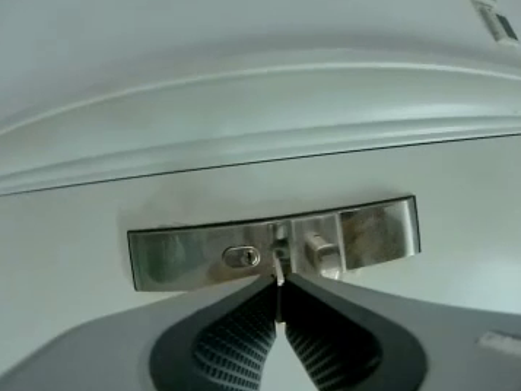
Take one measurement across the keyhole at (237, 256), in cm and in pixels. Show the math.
True size: about 3.9 cm
Endpoints: (222, 258), (260, 255)
Apparent size = sqrt((260 - 222)^2 + (258 - 255)^2) = 38 px
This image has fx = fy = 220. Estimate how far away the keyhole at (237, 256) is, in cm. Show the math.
Depth = focal length * true size / apparent size = 220 * 3.9 / 38 = 22.6 cm
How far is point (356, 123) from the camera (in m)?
0.229
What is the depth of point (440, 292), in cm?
21.7
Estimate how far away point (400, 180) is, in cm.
23.3
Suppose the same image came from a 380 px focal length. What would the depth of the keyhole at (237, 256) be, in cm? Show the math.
Depth = focal length * true size / apparent size = 380 * 3.9 / 38 = 39.0 cm
